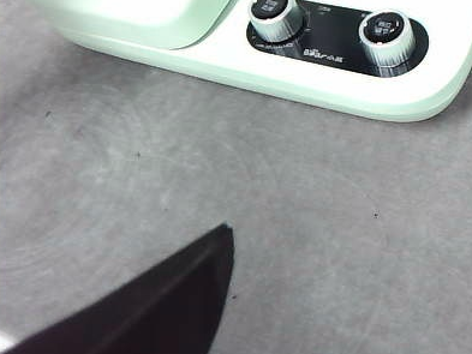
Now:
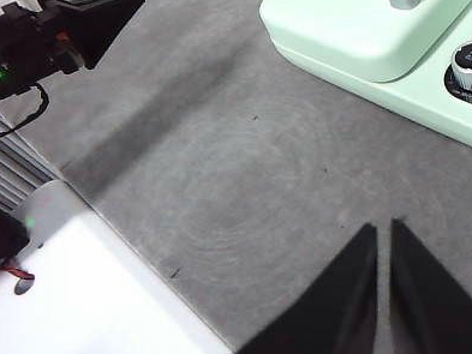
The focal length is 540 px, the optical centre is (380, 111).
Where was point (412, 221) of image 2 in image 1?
[241, 186]
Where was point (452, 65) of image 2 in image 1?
[251, 18]
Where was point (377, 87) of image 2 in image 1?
[177, 54]
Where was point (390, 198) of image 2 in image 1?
[215, 168]
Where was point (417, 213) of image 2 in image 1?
[244, 176]
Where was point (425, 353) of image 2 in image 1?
on the gripper
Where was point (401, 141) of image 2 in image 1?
[218, 107]
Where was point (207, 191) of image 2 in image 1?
[2, 206]
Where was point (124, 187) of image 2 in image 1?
out of view
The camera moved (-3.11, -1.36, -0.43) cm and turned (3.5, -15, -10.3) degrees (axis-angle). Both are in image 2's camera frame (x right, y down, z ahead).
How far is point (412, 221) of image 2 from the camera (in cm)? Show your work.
In image 1: (241, 186)
Lens distortion: small
With the camera's turn undone = (241, 186) rotated by (-3.5, 15, 10.3) degrees = (370, 204)
Parallax in x = 370 - 412 = -42 px
Pixels from centre = 370 - 380 = -10 px
Depth = (focal length * move right - pixels from centre * move ahead) / parallax = (540 * (-3.11) - (-10) * (-0.43)) / (-42) = (-1679.4 - 4.3) / (-42) = -1683.7 / (-42) = 40.1 cm
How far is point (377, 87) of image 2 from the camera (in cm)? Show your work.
In image 1: (177, 54)
Lens distortion: small
With the camera's turn undone = (177, 54) rotated by (-3.5, 15, 10.3) degrees = (337, 69)
Parallax in x = 337 - 377 = -40 px
Pixels from centre = 337 - 380 = -43 px
Depth = (focal length * move right - pixels from centre * move ahead) / parallax = (540 * (-3.11) - (-43) * (-0.43)) / (-40) = (-1679.4 - 18.49) / (-40) = -1697.89 / (-40) = 42.4 cm
